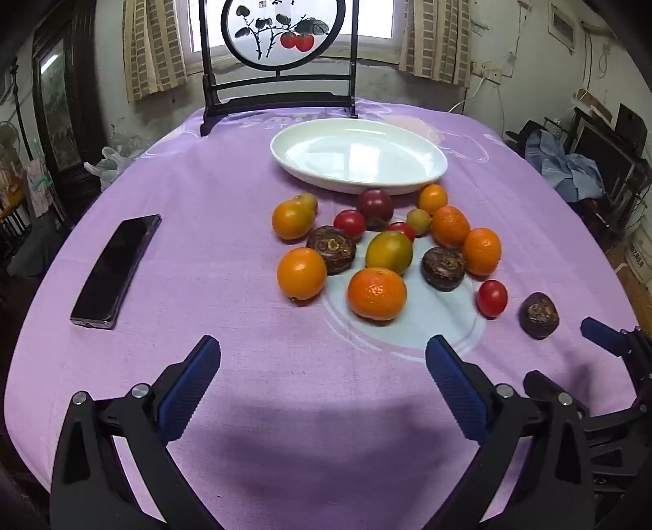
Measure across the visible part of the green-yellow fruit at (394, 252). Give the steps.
Physical span ≈ 3.7 cm
Edge pixels: (368, 246), (412, 256)
Span in the image = sqrt((412 - 368)^2 + (256 - 246)^2) = 45 px
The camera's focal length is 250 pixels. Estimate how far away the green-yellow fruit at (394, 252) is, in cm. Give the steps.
Depth = focal length * physical span / span in the image = 250 * 3.7 / 45 = 20.6 cm
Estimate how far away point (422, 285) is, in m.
0.20
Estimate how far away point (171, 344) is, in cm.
16.5
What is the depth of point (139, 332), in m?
0.17
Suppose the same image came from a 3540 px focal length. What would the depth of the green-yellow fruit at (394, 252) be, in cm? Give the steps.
Depth = focal length * physical span / span in the image = 3540 * 3.7 / 45 = 291.1 cm
